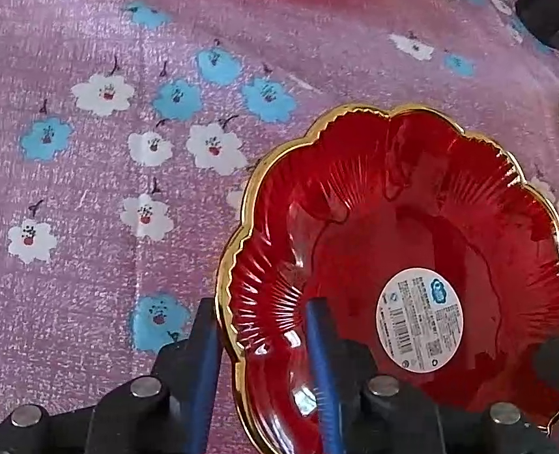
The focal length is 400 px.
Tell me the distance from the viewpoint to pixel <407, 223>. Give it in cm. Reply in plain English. In camera coordinates, pixel <407, 223> has a depth of 16.9 centimetres.
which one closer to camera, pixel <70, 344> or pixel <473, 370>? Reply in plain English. Comparing pixel <70, 344> with pixel <473, 370>, the nearer to the camera is pixel <70, 344>.
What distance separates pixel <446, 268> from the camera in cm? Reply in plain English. Pixel <446, 268> appears at a camera distance of 16.9 centimetres.
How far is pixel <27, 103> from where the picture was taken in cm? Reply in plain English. In camera coordinates, pixel <27, 103> has a depth of 14.7 centimetres.
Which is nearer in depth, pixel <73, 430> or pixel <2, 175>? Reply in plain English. For pixel <73, 430> versus pixel <2, 175>, closer to the camera is pixel <73, 430>.
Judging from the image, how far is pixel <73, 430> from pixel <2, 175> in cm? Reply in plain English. As the crow flies, pixel <73, 430> to pixel <2, 175> is 11.8 centimetres.
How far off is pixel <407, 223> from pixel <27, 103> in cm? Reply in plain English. The real-world distance between pixel <27, 103> and pixel <407, 223> is approximately 17.9 centimetres.
